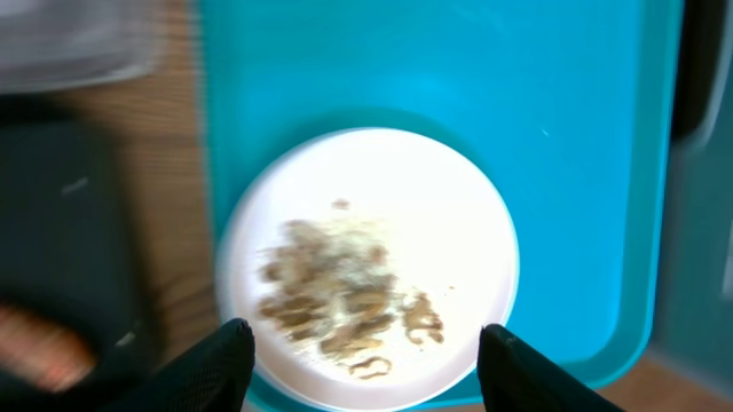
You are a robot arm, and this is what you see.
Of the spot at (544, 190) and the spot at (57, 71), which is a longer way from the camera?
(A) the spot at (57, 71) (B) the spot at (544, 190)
(B)
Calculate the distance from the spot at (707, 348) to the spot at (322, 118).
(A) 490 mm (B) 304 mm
(B)
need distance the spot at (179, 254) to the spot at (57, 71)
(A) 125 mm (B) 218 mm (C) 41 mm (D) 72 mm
(A)
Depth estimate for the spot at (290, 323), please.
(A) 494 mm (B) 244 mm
(B)
